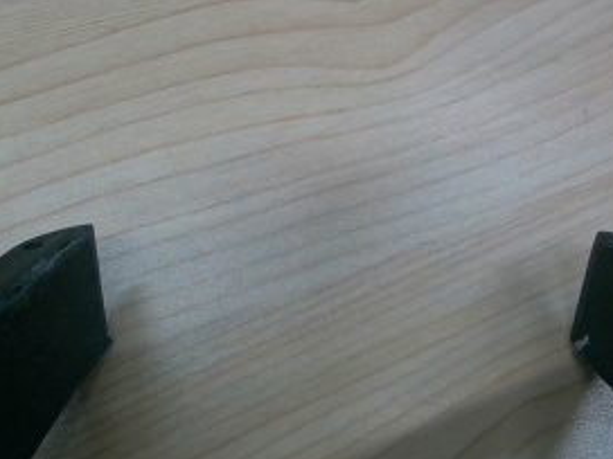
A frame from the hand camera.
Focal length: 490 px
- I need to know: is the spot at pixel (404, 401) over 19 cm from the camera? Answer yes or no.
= No.
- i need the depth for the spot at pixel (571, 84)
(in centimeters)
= 12.9
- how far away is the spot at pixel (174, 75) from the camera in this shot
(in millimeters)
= 125
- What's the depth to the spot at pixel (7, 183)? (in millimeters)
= 111
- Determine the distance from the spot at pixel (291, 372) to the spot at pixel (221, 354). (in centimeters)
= 1.4
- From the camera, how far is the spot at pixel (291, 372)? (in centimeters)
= 9.7
